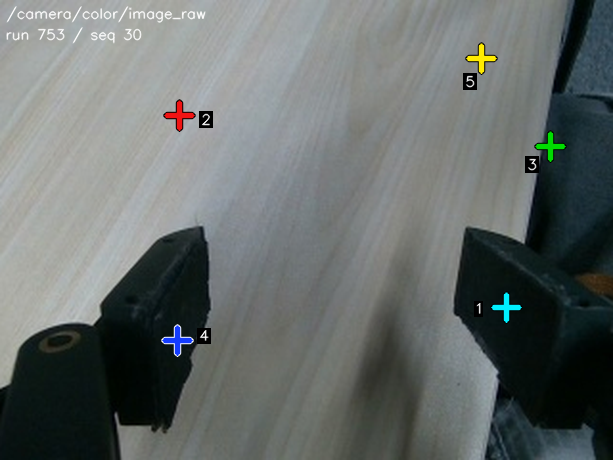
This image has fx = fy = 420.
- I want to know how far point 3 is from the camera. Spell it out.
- Twenty-six centimetres.
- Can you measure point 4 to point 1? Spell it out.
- Seven centimetres.
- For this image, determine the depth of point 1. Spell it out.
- Eight centimetres.
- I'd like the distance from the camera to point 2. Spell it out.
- Eighteen centimetres.
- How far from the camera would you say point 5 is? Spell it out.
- Eighteen centimetres.
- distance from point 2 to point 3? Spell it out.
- Twenty-two centimetres.
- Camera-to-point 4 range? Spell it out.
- Eight centimetres.
